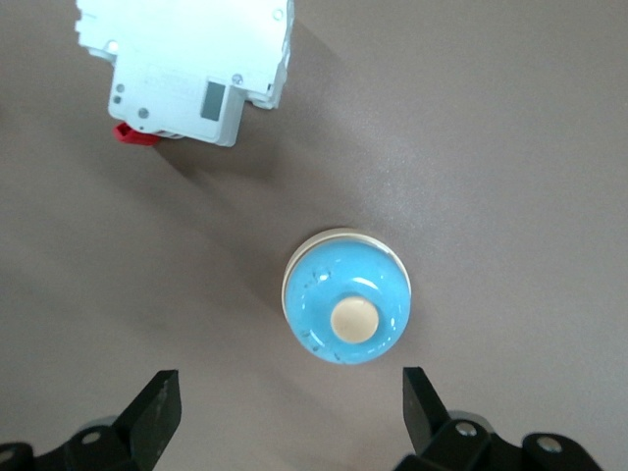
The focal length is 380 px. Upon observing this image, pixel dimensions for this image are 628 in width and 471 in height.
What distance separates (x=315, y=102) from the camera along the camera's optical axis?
18.0cm

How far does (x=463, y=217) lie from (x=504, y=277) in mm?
40

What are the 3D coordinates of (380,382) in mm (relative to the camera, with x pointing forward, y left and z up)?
(207, -35, -80)

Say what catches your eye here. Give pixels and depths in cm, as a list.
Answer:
- bell (345, 309): 16.0 cm

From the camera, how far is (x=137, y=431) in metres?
0.12

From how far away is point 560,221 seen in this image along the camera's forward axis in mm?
193

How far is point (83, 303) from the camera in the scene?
7.73 inches

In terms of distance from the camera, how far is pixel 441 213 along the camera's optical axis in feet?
0.63

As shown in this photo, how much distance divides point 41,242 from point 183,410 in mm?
115

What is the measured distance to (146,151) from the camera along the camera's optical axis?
0.601 feet

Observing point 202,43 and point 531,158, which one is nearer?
point 202,43

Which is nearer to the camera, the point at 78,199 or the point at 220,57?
the point at 220,57

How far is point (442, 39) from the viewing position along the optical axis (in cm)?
17.6

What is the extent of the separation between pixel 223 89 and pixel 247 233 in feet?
0.23

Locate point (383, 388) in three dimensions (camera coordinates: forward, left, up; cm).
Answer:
(20.8, -3.7, -8.3)

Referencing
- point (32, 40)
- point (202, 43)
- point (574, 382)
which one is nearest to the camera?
point (202, 43)

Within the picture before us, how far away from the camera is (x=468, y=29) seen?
17.5 centimetres

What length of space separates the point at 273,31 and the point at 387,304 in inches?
4.71
